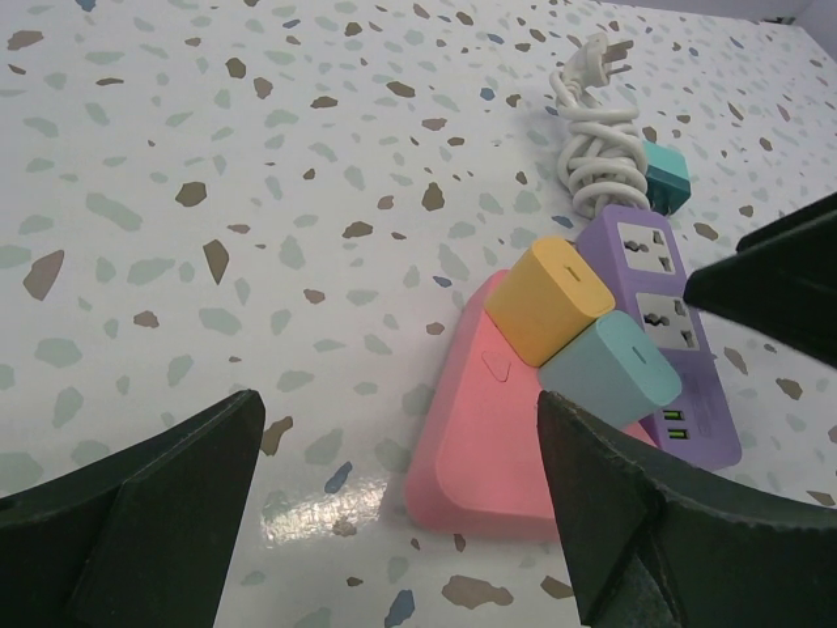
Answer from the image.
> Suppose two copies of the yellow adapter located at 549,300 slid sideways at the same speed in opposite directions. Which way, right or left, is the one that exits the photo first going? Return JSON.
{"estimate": "right"}
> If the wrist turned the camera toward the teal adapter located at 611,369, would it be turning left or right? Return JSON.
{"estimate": "right"}
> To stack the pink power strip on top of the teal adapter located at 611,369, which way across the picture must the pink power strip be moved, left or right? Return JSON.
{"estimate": "right"}
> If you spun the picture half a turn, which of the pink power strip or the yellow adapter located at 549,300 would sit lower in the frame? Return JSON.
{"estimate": "the yellow adapter"}
